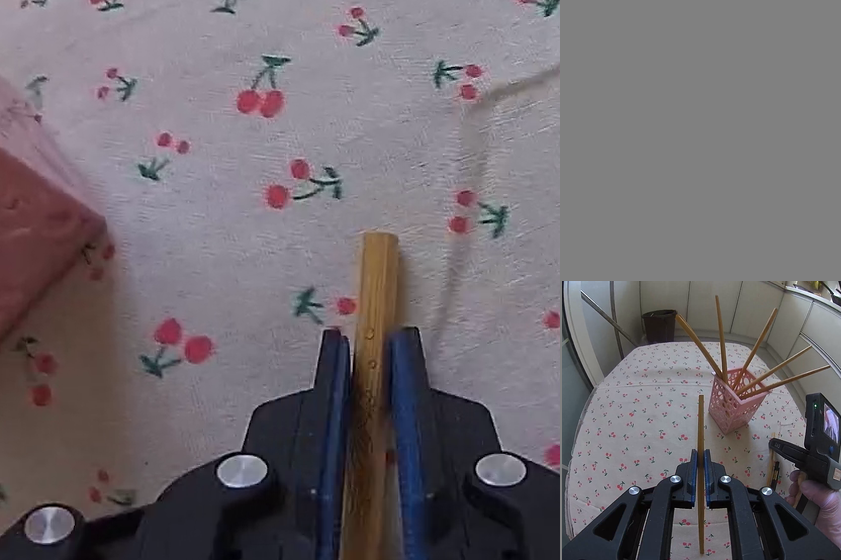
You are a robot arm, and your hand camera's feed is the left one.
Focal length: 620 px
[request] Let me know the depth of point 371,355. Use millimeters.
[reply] 125 millimeters
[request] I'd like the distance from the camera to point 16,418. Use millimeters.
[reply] 150 millimeters
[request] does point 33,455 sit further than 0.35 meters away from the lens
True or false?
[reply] false
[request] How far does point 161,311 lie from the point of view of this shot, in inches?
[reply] 5.7 inches
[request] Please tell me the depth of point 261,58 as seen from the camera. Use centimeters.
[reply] 15.2 centimeters
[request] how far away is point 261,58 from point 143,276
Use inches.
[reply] 2.4 inches
